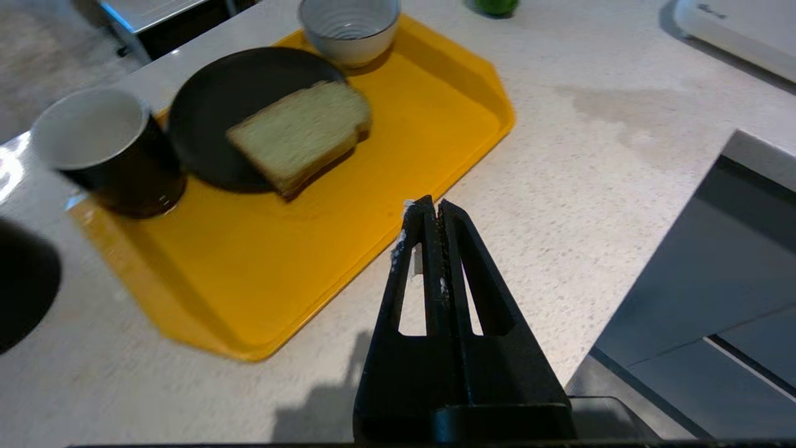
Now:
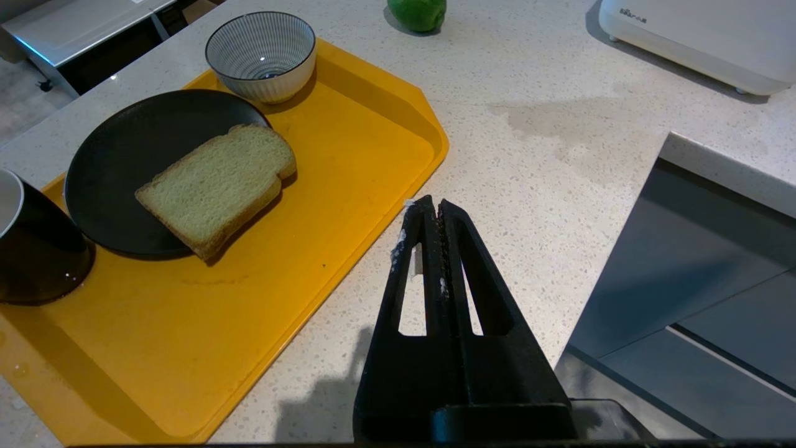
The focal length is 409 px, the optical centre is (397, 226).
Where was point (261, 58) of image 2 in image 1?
[346, 24]
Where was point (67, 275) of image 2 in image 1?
[163, 197]
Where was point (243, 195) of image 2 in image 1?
[324, 142]
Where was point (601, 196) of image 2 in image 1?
[660, 181]
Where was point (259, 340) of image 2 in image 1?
[327, 272]
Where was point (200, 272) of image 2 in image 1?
[279, 206]
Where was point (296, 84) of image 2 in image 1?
[376, 51]
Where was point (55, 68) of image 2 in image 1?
[134, 35]
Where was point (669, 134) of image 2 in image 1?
[736, 131]
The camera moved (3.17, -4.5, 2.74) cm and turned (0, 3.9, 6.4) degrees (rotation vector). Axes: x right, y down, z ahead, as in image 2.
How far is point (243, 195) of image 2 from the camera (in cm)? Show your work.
Match in image 1: (324, 142)
Lens distortion: small
Without the rotation = (324, 142) rotated by (0, -3.9, -6.4) degrees = (286, 151)
Parallax in y = 151 - 195 = -44 px
Pixels from centre = 151 - 226 = -75 px
Depth = (focal length * move down - pixels from centre * move ahead) / parallax = (409 * (-4.5) - (-75) * 2.74) / (-44) = (-1840.5 - (-205.5)) / (-44) = -1635 / (-44) = 37.2 cm
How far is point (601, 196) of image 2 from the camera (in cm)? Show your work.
Match in image 1: (660, 181)
Lens distortion: small
Without the rotation = (660, 181) rotated by (0, -3.9, -6.4) degrees = (616, 156)
Parallax in y = 156 - 196 = -40 px
Pixels from centre = 156 - 226 = -70 px
Depth = (focal length * move down - pixels from centre * move ahead) / parallax = (409 * (-4.5) - (-70) * 2.74) / (-40) = (-1840.5 - (-191.8)) / (-40) = -1648.7 / (-40) = 41.2 cm
